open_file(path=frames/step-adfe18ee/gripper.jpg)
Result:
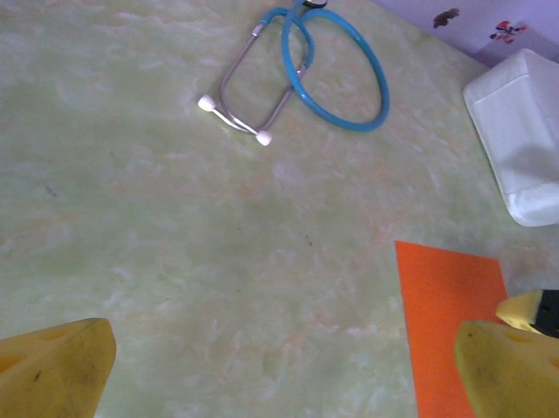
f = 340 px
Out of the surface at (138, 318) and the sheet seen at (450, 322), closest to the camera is the surface at (138, 318).
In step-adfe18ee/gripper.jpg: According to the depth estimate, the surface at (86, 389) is 8.4 centimetres from the camera.
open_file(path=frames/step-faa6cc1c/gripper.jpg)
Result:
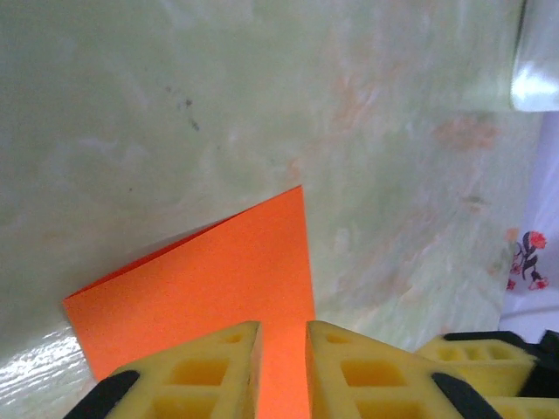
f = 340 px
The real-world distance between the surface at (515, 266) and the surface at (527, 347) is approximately 53.9 centimetres.
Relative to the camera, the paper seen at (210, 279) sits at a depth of 12.7 centimetres.
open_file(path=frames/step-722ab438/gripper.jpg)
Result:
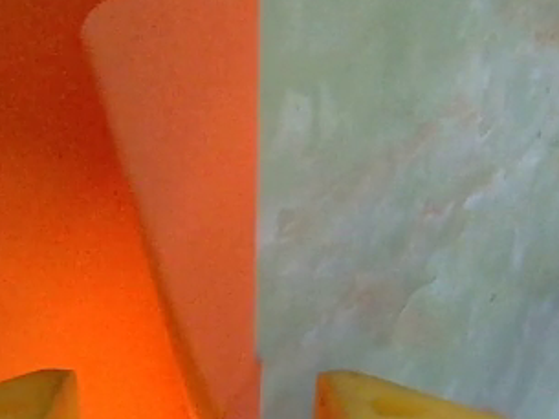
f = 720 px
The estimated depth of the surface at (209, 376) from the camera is 17.1 centimetres.
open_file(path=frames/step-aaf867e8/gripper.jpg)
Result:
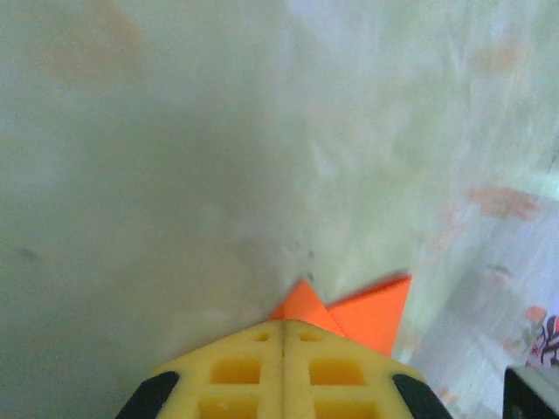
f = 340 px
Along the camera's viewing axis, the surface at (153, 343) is 6.9 centimetres out.
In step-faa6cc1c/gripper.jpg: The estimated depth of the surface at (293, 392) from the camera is 18.1 centimetres.
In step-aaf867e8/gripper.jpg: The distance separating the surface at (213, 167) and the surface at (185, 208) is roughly 0.9 centimetres.
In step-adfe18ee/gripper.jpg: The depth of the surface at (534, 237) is 53.0 centimetres.
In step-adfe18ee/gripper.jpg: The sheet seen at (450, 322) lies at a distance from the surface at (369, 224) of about 13.9 centimetres.
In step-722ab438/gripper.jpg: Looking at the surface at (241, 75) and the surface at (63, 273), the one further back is the surface at (241, 75).
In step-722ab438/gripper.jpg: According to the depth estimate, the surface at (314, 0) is 16.3 centimetres from the camera.
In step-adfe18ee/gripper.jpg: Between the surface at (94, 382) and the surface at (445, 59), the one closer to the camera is the surface at (94, 382).
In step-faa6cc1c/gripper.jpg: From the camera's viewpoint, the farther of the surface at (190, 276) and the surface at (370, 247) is the surface at (370, 247).
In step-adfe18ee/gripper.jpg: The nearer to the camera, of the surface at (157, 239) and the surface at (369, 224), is the surface at (157, 239).
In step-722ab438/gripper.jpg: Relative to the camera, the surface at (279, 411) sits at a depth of 20.6 centimetres.
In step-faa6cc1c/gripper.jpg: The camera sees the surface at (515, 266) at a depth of 61.4 centimetres.
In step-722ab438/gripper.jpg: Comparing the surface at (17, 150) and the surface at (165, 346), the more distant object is the surface at (165, 346).
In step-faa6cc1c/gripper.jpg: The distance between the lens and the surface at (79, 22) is 8.3 centimetres.
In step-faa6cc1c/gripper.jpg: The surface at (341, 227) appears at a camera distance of 18.3 centimetres.
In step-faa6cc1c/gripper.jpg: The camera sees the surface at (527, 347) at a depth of 16.8 centimetres.
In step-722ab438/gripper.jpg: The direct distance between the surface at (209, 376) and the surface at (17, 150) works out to 8.1 centimetres.
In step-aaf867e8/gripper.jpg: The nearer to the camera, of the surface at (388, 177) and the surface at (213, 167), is the surface at (213, 167).
